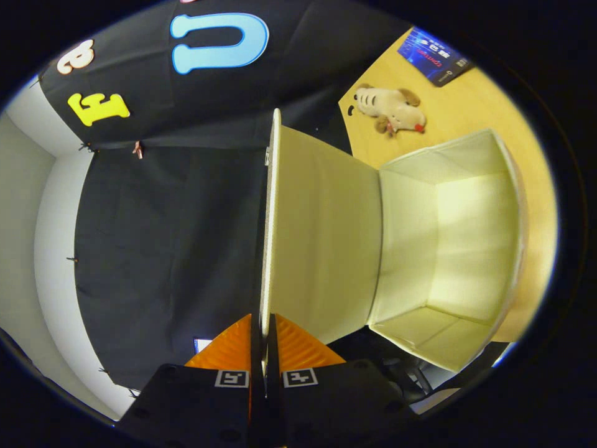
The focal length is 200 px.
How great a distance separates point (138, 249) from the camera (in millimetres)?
765

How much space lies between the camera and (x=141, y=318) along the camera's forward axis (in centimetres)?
70.9

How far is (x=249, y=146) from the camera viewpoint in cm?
96.7

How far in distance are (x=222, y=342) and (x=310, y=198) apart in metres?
0.15

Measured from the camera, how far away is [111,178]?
74.1cm

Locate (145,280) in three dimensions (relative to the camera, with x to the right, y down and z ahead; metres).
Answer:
(-0.737, 0.316, 0.754)

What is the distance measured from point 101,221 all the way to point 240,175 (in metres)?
0.83

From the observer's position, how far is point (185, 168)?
2.879 ft

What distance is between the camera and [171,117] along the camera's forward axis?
688mm

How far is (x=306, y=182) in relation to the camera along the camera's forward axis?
18.7cm

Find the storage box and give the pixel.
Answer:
(446, 249)

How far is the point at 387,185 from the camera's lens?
0.900 feet

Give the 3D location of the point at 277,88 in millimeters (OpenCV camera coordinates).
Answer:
(-52, -621, 638)

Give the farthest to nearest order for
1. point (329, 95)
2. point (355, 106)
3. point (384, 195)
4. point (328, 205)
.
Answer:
1. point (329, 95)
2. point (355, 106)
3. point (384, 195)
4. point (328, 205)

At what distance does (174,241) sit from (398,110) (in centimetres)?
102.0

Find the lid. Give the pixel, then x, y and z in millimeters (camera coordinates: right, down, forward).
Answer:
(321, 230), at (23, 7, 198)

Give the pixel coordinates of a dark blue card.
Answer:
[433, 59]

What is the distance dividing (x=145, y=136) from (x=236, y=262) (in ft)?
3.01

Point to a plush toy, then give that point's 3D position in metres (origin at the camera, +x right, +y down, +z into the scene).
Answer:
[390,109], at (0.223, -0.297, 0.360)

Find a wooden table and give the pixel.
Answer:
(483, 106)

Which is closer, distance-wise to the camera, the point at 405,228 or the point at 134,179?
the point at 405,228

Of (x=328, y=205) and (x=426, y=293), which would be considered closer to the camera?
(x=328, y=205)
